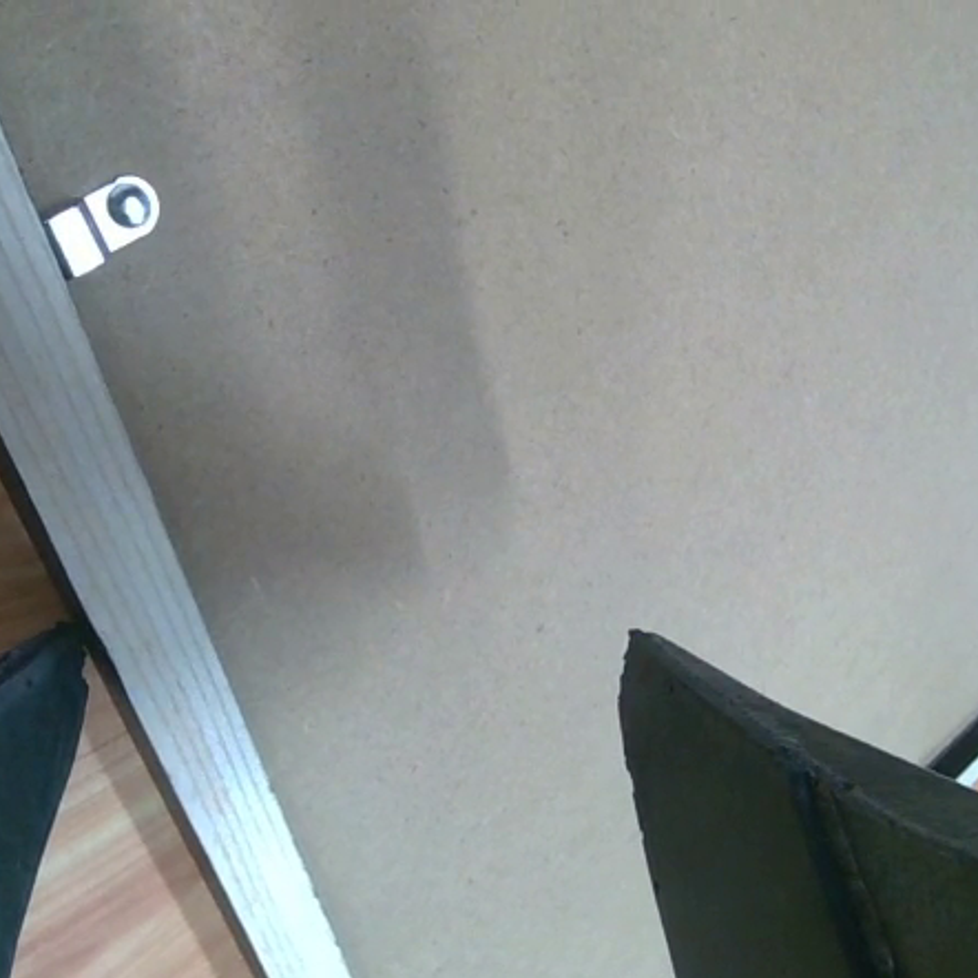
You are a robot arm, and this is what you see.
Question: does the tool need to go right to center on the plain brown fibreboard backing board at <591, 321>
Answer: yes

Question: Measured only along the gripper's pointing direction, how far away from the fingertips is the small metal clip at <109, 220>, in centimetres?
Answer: around 3.1cm

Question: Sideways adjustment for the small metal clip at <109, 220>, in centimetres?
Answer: 3.0cm to the left

